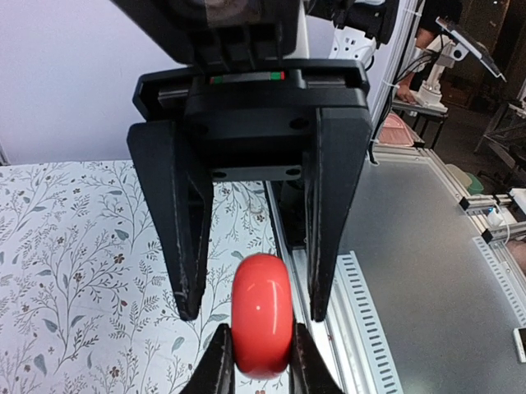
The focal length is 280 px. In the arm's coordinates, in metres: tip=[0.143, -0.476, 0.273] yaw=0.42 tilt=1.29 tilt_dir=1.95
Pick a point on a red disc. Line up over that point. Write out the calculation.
Red disc: at (261, 295)
Spot straight below the gripper: (261, 334)
Offset right in the picture: about -0.003 m
Offset up in the picture: about 0.007 m
Picture right, in the arm's axes = (cos(yaw), sin(yaw)) = (cos(0.42), sin(0.42)) = (0.913, 0.408)
Picture up, in the arm's axes = (-sin(yaw), cos(yaw)) = (-0.408, 0.913)
Move = offset right * picture right + offset up * picture up = -0.003 * (0.913, 0.408) + 0.007 * (-0.408, 0.913) = (-0.006, 0.005) m
Target = tip + move = (0.143, -0.476) + (-0.006, 0.005) = (0.137, -0.471) m
Length of the move = sqrt((-0.006)^2 + 0.005^2) = 0.008 m
Already lined up (within 0.02 m)? 0.008 < 0.02, so yes
